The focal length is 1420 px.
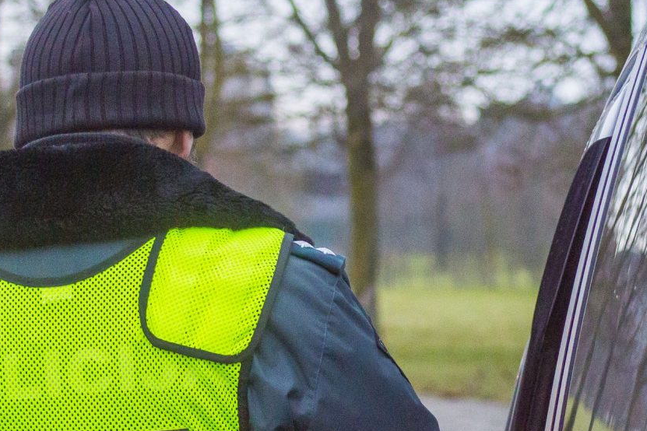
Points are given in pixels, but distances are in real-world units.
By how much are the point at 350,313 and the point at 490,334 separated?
77.2 ft

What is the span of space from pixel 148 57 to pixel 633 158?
2.19 feet

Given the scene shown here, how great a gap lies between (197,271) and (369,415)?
0.28m

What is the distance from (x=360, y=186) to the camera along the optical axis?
18.7m

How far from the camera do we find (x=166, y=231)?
180 centimetres

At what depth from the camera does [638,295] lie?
5.61 feet

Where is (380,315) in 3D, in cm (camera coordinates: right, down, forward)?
(89, 158, 2235)

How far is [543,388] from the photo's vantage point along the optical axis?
2.03 meters

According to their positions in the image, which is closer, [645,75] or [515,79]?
[645,75]

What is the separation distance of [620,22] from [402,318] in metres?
19.2

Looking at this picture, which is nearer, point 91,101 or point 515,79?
point 91,101

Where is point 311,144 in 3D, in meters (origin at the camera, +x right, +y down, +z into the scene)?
(-0.14, -0.92, 18.71)

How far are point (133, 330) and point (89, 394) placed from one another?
0.10 meters

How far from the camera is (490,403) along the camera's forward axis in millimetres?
14453

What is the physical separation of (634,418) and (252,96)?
17.3 metres

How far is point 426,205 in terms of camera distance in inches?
1438

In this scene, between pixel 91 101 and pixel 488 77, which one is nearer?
pixel 91 101

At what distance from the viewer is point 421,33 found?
47.1ft

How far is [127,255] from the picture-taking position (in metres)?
1.79

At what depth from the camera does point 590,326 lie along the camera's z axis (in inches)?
73.5

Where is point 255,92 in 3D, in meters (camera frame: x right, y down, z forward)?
(-0.87, -1.60, 18.96)
